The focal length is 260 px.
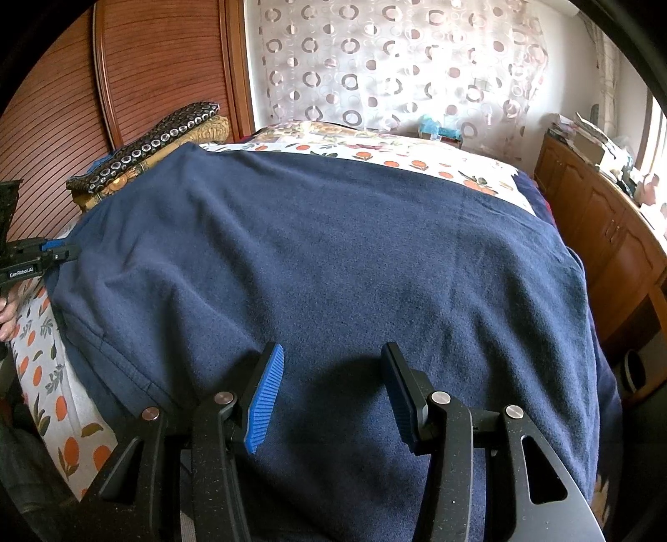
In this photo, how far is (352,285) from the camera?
0.159m

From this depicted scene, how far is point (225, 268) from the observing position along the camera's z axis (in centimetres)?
17.1

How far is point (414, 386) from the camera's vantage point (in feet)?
0.271

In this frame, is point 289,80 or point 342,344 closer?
point 342,344

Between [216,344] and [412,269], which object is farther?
[412,269]

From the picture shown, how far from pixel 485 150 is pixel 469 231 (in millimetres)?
1978

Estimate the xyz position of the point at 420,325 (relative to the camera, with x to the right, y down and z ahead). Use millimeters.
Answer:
(49, 21, 139)

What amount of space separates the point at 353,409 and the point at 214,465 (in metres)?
0.078

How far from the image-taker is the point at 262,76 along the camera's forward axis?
1603 millimetres

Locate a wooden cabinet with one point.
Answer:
(604, 233)

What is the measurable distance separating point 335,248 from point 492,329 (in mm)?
115

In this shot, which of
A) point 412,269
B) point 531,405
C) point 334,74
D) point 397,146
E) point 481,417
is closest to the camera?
point 481,417

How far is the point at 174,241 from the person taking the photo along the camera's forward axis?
0.635 feet

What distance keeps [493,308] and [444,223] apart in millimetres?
82

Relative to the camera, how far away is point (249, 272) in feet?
0.542

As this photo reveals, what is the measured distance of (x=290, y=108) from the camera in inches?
70.43

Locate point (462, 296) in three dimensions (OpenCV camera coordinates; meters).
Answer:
(0.080, 0.005, 0.148)

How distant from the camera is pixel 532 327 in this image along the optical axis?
5.01 inches
